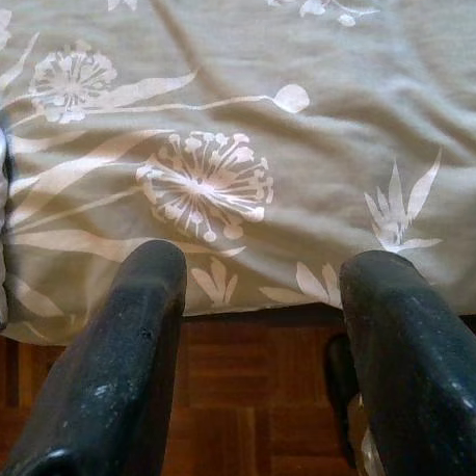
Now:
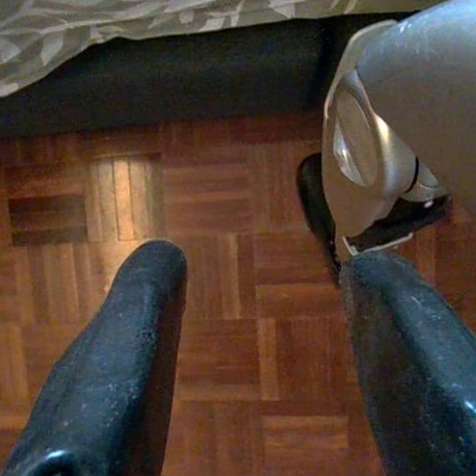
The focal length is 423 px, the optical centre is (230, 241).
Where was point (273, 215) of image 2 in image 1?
[289, 392]
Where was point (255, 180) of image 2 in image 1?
[272, 359]
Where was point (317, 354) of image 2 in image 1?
out of view
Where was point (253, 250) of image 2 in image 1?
[269, 424]
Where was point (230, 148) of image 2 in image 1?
[251, 329]
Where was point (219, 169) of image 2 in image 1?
[241, 348]
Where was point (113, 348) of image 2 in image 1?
on the gripper
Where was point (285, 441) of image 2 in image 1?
out of view
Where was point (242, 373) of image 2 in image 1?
out of view
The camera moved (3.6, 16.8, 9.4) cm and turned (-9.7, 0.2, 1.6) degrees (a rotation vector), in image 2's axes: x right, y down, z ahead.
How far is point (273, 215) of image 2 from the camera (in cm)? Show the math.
Same point in image 1: (289, 392)
Lens distortion: small
With the camera's turn undone = (289, 392) rotated by (9.7, -0.2, -1.6) degrees = (288, 314)
Shift in y = 314 - 215 = 99 px
Pixels from centre = 314 - 241 = 73 px
Depth = (focal length * move down - pixels from centre * move ahead) / shift = (423 * 16.8 - 73 * 9.4) / 99 = (7106.4 - 686.2) / 99 = 6420.2 / 99 = 64.9 cm
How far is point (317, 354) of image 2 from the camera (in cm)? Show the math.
Same point in image 1: out of view, so can't triangulate
Estimated depth: about 65.6 cm
